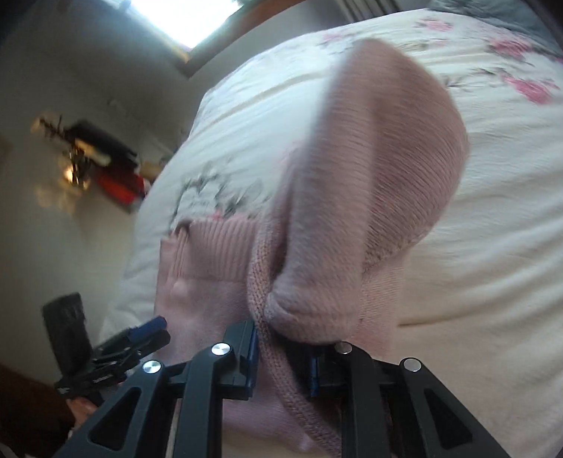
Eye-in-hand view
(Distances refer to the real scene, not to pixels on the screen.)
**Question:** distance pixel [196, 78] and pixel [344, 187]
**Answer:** 212 cm

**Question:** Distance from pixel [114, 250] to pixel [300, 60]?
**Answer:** 221 cm

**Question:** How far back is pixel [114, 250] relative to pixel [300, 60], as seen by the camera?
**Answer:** 123 cm

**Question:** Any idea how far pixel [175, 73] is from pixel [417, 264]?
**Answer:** 221 cm

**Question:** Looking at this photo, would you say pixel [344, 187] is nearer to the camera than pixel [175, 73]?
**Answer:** yes

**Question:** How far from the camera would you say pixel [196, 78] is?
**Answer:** 158 cm

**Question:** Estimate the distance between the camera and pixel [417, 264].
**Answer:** 17 cm

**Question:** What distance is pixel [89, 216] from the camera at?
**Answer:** 161 cm

